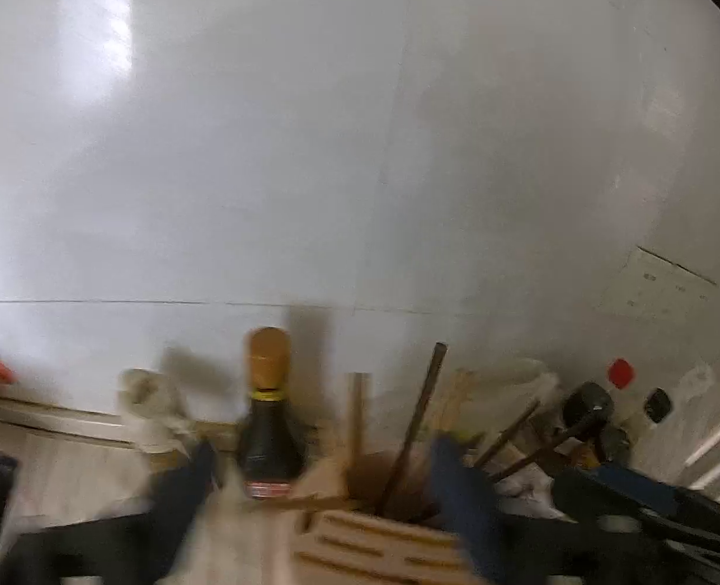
* **farther from camera (the round wooden utensil holder near (379,577) vs the tan cap near (269,360)):** the tan cap
* **which farther point (614,288) vs point (100,212):** point (614,288)
* **point (161,74) range from camera:** 155 mm
* **point (346,166) observed depth:** 214 mm
* **camera-to-point (366,192) distance:** 227 mm
* **point (62,258) depth estimate:** 212 mm
* **the tan cap near (269,360)–the round wooden utensil holder near (379,577) distance:** 155 mm
